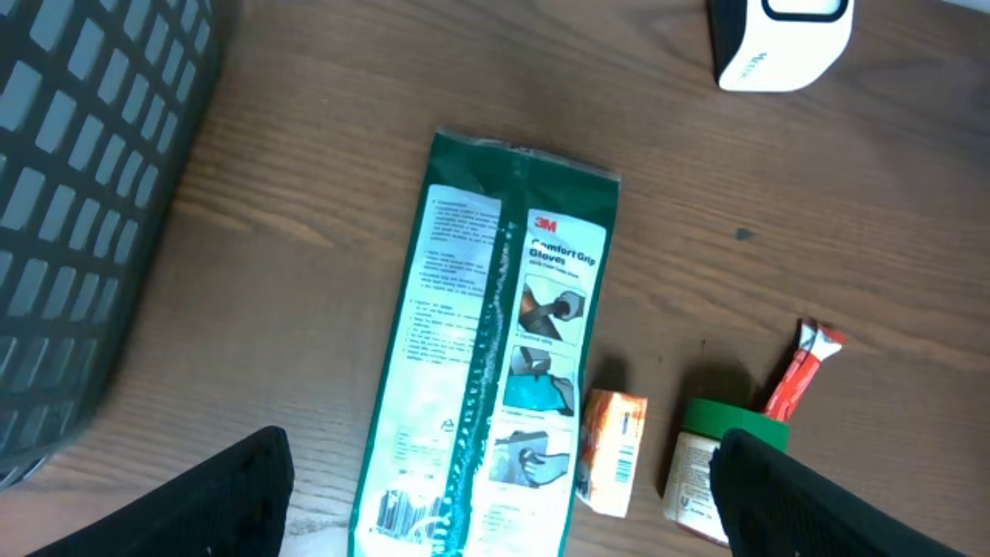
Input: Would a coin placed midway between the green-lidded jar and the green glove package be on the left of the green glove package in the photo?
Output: No.
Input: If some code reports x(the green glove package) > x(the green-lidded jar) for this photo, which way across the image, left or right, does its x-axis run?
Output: Left.
